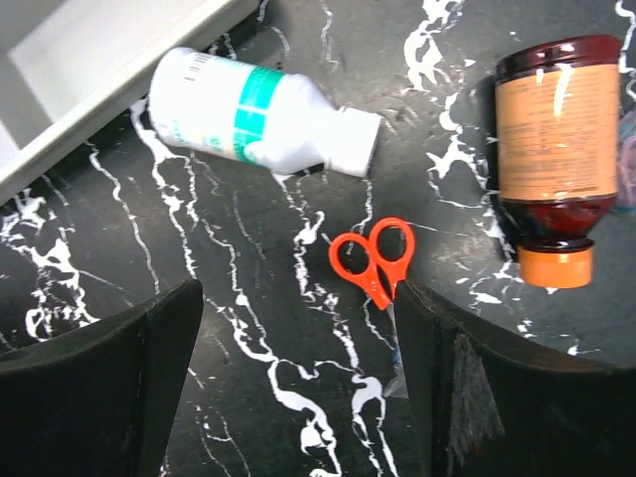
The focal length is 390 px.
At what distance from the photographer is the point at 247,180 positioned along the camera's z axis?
8.48 inches

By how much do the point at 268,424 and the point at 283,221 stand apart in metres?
0.13

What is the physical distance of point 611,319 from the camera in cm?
19.9

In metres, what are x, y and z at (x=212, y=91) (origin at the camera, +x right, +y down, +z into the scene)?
(-0.045, -0.064, 0.165)

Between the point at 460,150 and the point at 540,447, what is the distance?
0.522ft

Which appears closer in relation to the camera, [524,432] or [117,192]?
[524,432]

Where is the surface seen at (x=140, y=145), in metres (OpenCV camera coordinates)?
(-0.101, -0.055, 0.221)

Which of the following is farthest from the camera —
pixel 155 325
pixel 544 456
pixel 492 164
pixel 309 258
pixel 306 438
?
pixel 306 438

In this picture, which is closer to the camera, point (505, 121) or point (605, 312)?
point (505, 121)

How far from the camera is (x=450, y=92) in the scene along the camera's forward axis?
19.0 cm

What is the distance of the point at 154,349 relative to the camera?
0.340 feet

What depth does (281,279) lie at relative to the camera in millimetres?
224

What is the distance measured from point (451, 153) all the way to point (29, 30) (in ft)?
0.78

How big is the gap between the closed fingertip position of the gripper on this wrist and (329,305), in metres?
0.08

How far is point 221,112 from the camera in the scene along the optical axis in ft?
0.54

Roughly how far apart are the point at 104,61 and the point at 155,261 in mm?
115

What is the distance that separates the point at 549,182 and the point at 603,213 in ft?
0.09

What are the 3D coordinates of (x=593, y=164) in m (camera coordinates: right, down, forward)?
(0.105, -0.030, 0.148)

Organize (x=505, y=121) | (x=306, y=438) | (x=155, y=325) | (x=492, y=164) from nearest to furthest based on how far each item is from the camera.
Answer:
(x=155, y=325), (x=505, y=121), (x=492, y=164), (x=306, y=438)

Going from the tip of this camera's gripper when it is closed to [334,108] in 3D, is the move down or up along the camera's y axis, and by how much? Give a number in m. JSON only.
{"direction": "up", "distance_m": 0.076}

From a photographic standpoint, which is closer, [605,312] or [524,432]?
[524,432]

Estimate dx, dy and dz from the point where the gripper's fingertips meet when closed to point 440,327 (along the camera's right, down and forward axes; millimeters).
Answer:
(38, 4, -52)

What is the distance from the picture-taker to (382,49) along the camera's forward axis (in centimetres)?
19.1

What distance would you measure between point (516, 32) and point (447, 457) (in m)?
0.18

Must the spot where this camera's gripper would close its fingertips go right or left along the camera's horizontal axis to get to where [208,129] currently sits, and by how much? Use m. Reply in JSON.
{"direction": "left", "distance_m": 0.040}

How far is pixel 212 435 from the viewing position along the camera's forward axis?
0.25 m

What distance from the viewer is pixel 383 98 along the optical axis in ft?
0.64
